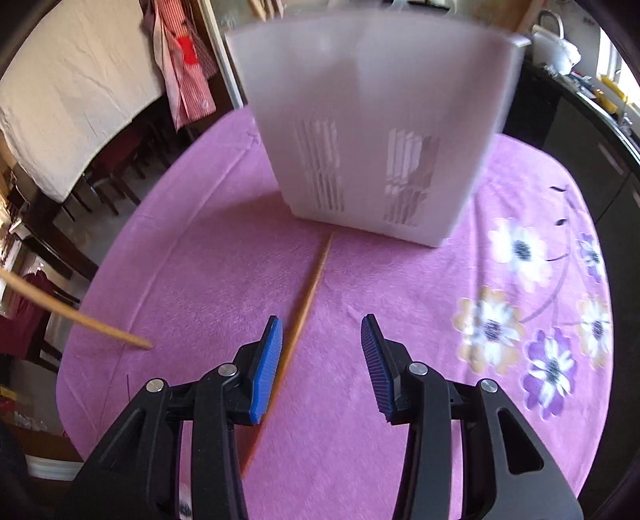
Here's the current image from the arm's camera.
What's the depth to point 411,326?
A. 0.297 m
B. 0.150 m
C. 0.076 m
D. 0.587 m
B
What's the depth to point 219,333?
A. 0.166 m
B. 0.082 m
A
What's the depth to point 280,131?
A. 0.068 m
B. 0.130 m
B
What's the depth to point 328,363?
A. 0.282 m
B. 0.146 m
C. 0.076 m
B
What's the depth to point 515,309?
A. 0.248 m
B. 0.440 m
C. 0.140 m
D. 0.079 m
C
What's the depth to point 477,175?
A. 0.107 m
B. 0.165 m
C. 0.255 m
A
